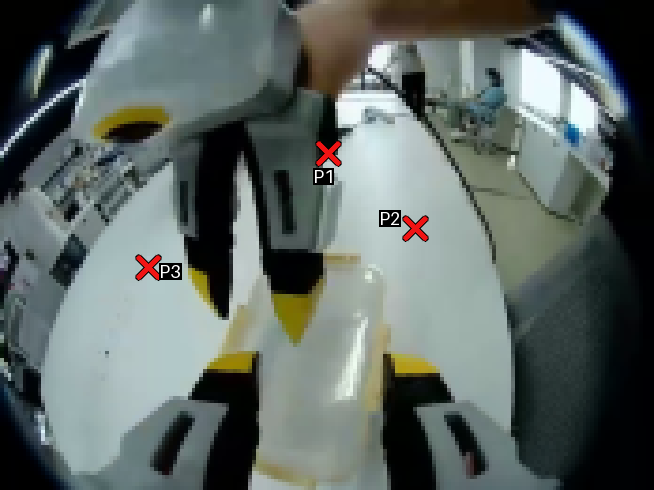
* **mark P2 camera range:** 0.29 m
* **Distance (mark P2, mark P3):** 0.49 m
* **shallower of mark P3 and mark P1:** mark P1
